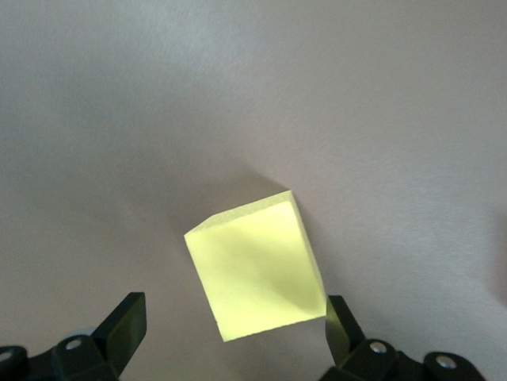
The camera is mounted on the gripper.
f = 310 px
From the fingertips, how would one move along the gripper's axes to arrive at the small matte yellow foam cube in centimetres? -> right by 0.8 cm, up by 3.1 cm and back by 0.5 cm
